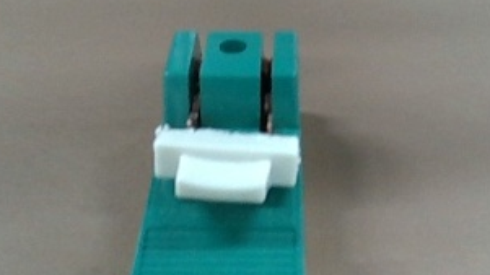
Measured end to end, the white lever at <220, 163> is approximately 38 mm.
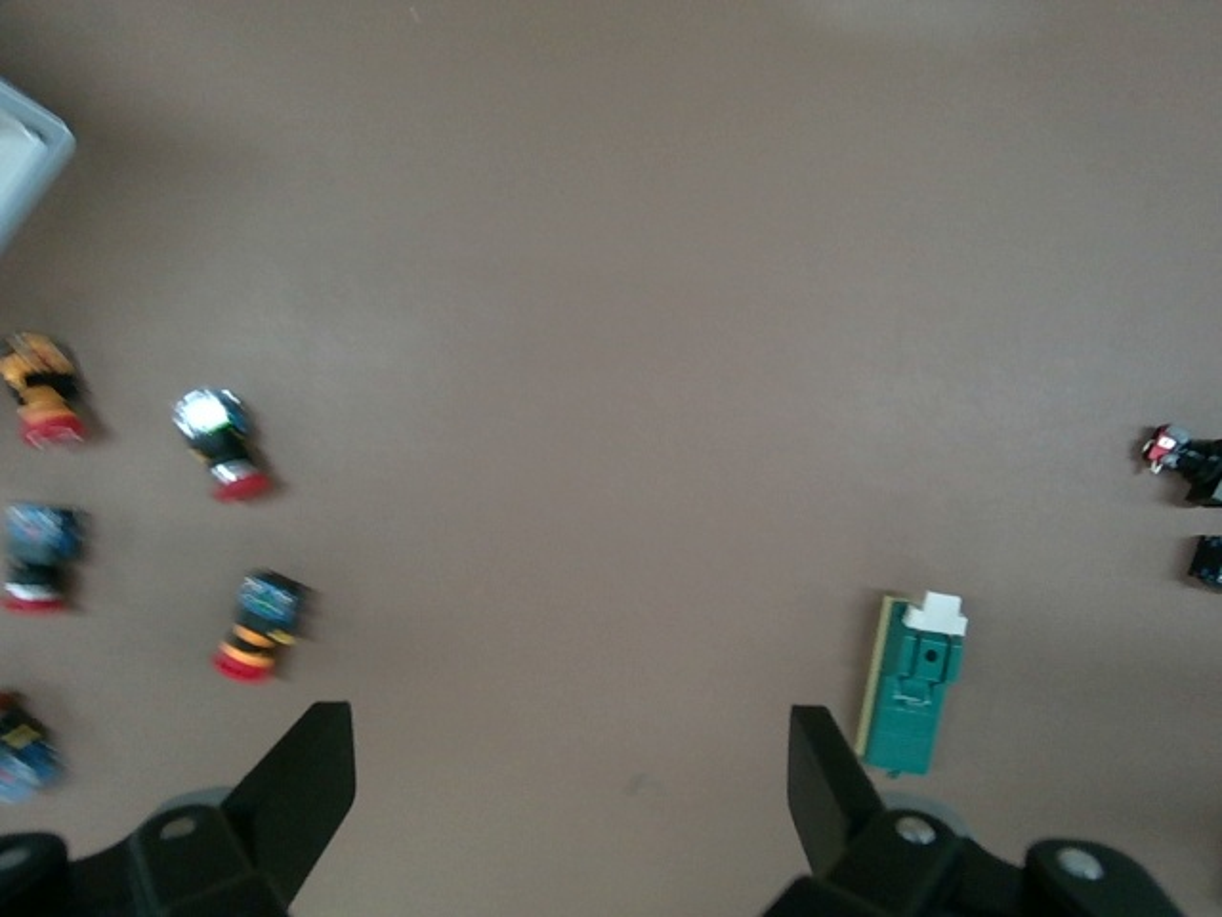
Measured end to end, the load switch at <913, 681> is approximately 134 mm.
